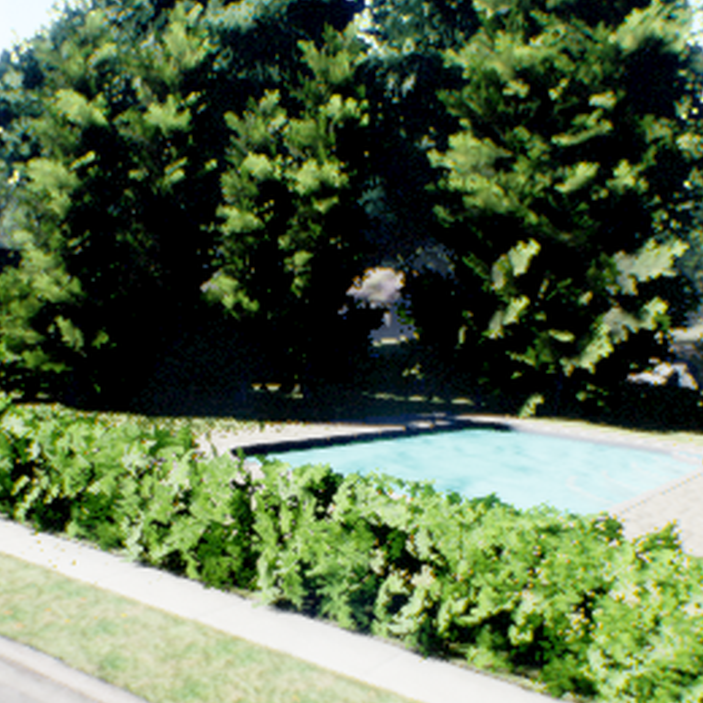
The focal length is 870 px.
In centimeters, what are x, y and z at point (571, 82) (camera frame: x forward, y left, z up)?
(4179, -943, 1135)

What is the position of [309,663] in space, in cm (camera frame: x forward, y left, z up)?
(866, 44, -329)

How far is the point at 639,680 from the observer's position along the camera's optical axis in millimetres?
8183

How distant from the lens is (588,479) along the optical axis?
119 ft

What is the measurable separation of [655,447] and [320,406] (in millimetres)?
13708

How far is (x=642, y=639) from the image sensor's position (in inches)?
323

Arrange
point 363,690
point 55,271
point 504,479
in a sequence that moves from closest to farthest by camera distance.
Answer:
point 363,690, point 55,271, point 504,479

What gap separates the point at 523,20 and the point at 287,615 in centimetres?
3938

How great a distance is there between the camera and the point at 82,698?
7.44m

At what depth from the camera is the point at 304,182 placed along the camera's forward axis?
40501mm

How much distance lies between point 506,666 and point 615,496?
25364mm

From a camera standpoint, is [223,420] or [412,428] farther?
[412,428]

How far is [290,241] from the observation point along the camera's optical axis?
4289 centimetres

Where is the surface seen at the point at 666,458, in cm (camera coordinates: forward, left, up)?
(3533, -1231, -447)

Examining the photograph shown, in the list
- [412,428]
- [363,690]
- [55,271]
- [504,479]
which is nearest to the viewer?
[363,690]

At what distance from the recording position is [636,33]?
40458mm

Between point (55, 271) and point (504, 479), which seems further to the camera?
point (504, 479)

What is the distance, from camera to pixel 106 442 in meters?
11.9

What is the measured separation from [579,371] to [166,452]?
33430 mm

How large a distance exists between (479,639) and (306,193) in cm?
3300

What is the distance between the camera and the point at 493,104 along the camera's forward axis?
43594 millimetres

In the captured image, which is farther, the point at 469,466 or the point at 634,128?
the point at 634,128

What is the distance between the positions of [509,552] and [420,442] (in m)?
24.4
